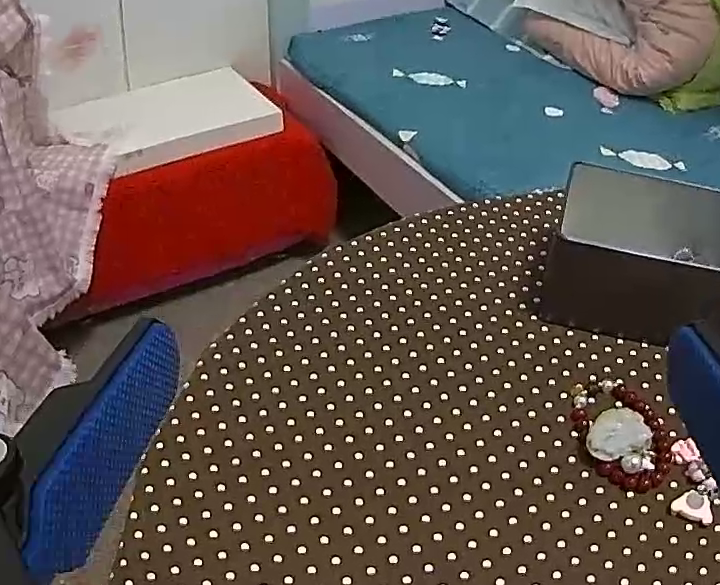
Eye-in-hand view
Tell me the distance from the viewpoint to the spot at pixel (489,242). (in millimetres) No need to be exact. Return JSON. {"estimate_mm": 444}
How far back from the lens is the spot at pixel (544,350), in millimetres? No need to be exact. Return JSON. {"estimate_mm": 366}
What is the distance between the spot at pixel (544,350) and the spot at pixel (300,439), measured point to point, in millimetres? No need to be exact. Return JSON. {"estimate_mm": 156}
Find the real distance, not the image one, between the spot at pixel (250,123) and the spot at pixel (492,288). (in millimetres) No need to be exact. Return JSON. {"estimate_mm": 956}
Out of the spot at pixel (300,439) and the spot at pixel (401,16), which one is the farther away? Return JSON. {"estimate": "spot at pixel (401,16)"}
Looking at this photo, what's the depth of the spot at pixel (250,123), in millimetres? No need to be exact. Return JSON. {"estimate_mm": 1238}
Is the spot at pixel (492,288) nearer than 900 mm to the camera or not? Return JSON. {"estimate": true}
